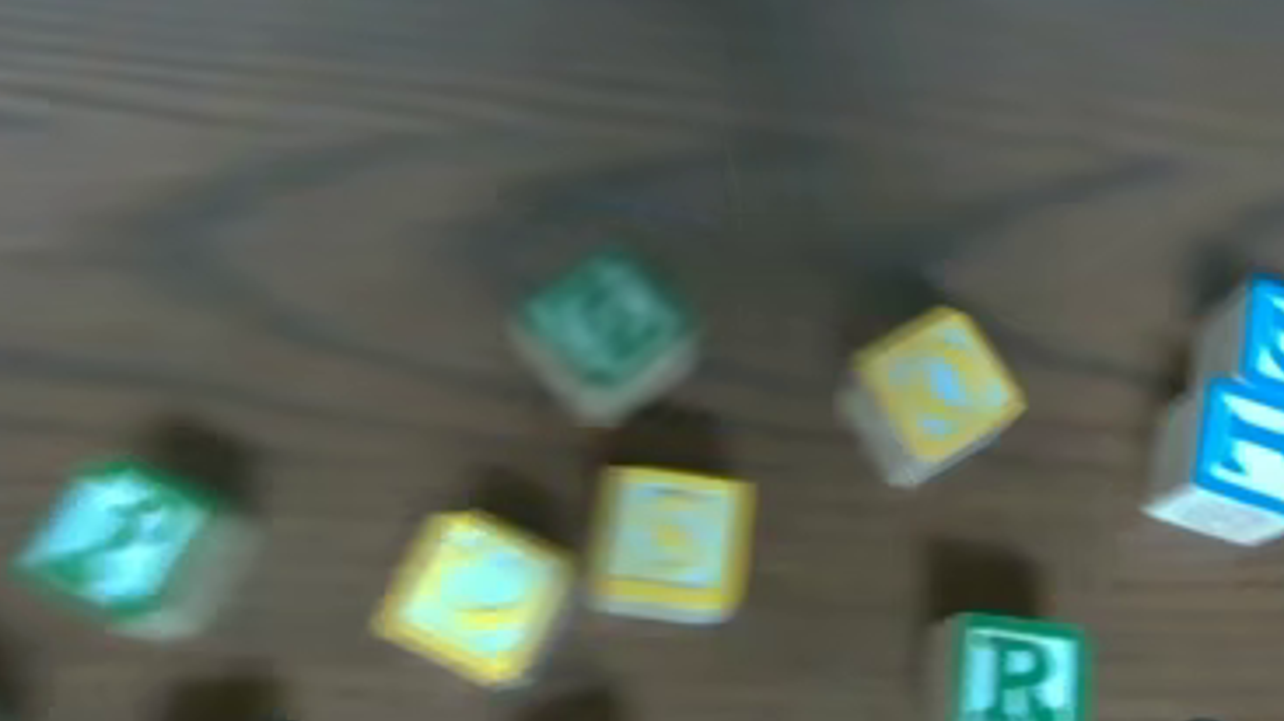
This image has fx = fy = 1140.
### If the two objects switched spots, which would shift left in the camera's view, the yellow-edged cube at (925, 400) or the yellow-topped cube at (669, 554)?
The yellow-edged cube.

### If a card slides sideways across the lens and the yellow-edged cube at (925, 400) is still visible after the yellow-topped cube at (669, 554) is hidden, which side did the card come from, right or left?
Left.

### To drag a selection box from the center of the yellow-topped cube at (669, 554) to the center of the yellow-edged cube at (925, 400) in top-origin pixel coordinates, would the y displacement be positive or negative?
Negative.

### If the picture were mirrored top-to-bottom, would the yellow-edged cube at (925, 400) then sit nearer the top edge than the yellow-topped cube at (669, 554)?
No.

